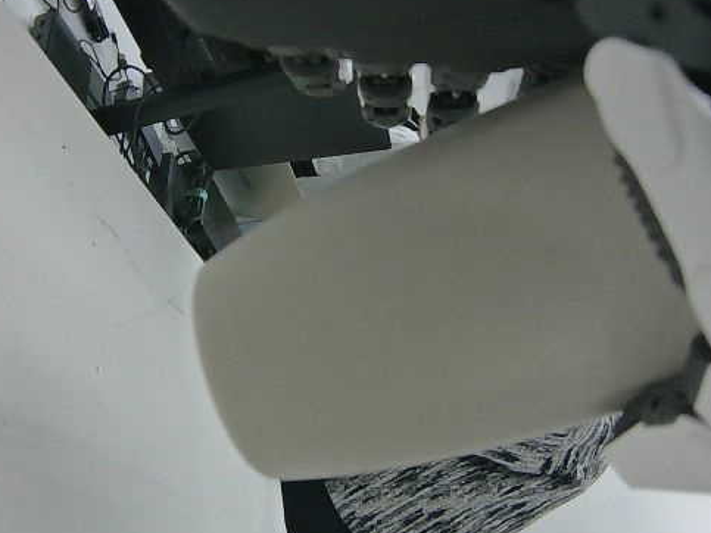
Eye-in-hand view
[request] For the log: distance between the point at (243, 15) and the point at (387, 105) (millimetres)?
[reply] 73 millimetres
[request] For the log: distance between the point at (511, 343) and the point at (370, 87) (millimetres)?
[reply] 68 millimetres
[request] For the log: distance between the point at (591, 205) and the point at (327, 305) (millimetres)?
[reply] 50 millimetres
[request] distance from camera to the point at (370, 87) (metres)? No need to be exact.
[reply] 0.15 metres
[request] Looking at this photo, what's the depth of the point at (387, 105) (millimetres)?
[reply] 155 millimetres
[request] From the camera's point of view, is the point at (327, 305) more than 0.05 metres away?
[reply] yes
